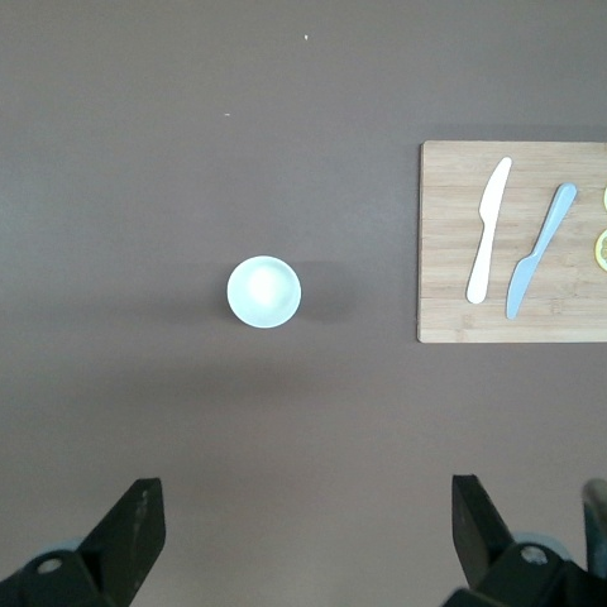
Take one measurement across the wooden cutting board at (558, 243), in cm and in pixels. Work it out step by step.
True size ~ 23.5 cm
Edge pixels: (558, 142), (558, 340)
Apparent size = 340 - 142 = 198 px
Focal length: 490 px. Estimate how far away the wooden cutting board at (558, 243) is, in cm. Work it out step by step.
Distance from the camera = focal length * true size / apparent size = 490 * 23.5 / 198 = 58.2 cm
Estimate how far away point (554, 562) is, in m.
0.101
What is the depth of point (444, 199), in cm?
57.1
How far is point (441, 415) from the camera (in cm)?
61.5
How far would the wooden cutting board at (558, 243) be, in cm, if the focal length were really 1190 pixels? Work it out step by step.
Distance from the camera = focal length * true size / apparent size = 1190 * 23.5 / 198 = 141.2 cm
